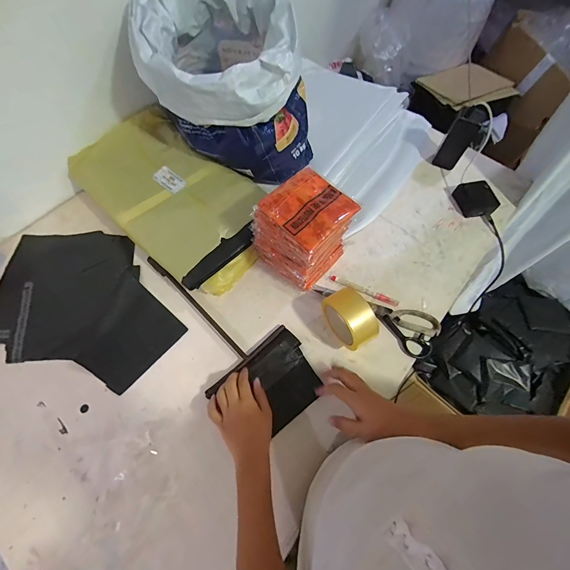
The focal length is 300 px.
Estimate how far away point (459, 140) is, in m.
0.70
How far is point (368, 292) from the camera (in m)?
0.60
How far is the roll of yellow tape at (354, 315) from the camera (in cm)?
53.2
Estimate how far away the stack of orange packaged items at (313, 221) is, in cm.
56.6
